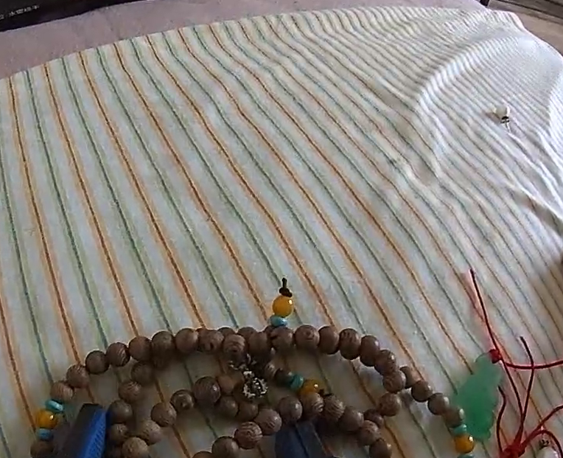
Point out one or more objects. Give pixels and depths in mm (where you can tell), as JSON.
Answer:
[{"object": "green pendant", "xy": [483, 403], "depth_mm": 129}, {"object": "wooden bead strand", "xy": [225, 344]}]

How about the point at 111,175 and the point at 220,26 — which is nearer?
the point at 111,175

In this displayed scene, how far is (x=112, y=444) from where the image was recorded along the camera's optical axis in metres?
0.100

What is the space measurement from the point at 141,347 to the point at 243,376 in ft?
0.095

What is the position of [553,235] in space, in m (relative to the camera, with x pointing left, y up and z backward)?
(-0.133, 0.003, -0.193)

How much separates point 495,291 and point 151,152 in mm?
143

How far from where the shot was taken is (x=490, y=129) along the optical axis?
0.774 feet

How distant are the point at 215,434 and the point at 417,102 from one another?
0.632 ft

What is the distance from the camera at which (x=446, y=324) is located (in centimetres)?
14.7

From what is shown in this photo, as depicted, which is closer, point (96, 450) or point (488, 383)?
point (96, 450)

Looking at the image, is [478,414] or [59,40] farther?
[59,40]

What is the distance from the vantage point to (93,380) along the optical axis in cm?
11.0

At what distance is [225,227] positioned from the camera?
0.153 m

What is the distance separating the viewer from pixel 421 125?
0.217m

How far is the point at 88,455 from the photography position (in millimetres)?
82

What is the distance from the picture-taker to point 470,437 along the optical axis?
11.9 centimetres

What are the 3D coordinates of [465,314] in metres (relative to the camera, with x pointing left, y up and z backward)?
(-0.067, -0.028, -0.152)

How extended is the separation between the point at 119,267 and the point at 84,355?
3.2 cm
